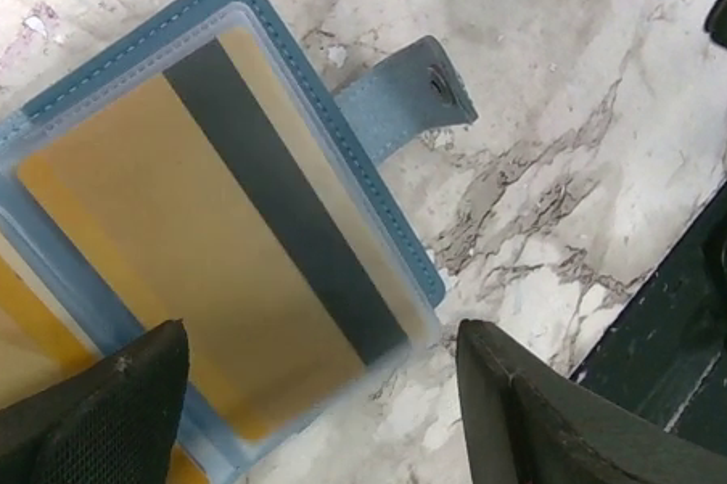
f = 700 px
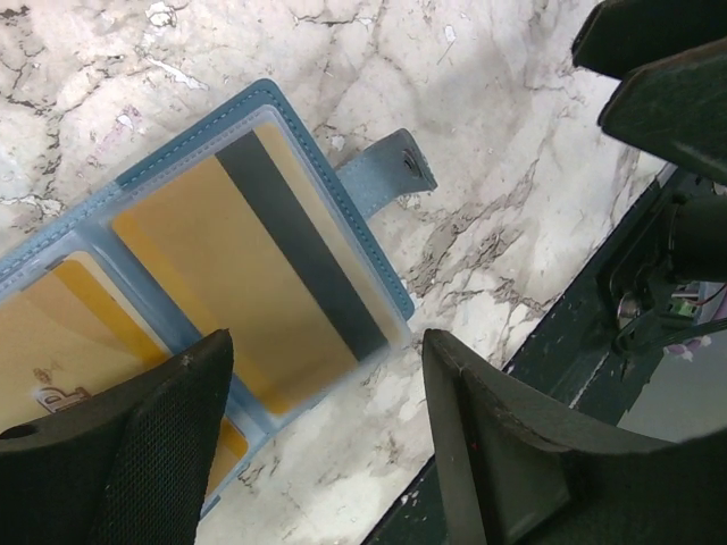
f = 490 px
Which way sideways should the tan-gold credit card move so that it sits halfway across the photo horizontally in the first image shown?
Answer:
right
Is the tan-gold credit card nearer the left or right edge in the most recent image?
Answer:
left
